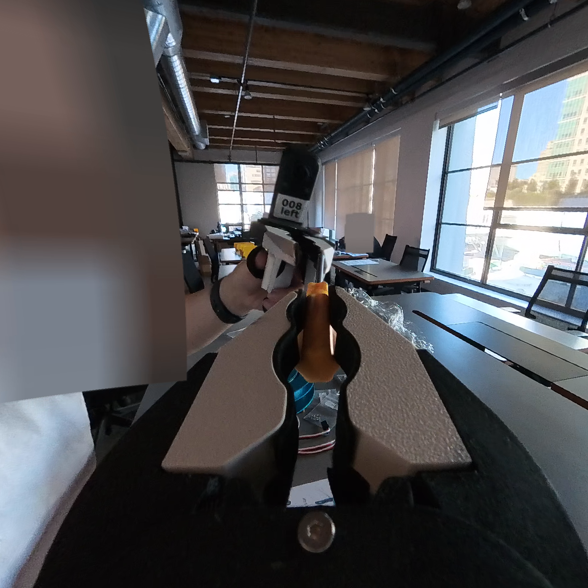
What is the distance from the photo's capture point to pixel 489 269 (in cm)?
424.6

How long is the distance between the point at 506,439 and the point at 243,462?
5.9 centimetres

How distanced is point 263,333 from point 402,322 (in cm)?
64.5

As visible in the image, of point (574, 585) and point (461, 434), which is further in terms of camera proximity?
point (461, 434)

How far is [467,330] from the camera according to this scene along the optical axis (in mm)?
645

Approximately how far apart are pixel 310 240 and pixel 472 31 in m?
4.02

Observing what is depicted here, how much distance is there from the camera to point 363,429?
6.7 cm

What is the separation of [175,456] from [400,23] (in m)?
4.51

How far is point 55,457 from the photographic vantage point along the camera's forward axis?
0.992 feet

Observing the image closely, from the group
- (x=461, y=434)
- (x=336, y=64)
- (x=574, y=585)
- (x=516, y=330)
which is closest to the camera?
(x=574, y=585)

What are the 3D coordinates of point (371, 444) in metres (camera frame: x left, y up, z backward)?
(-0.018, -0.034, -0.064)

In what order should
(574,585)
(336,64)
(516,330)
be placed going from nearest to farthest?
(574,585) < (516,330) < (336,64)

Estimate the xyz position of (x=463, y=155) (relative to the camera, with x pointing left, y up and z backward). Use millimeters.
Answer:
(-2626, 2092, -4672)

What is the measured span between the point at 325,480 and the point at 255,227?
0.26 meters

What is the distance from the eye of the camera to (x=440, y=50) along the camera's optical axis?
141.27 inches

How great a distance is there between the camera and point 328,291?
0.440ft

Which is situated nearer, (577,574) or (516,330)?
(577,574)

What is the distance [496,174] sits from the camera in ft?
13.34

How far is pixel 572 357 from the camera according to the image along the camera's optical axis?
0.51 metres

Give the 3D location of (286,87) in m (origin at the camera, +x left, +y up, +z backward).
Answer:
(0.065, 3.012, -4.853)

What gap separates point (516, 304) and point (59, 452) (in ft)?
14.36

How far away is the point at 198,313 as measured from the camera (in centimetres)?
45.1
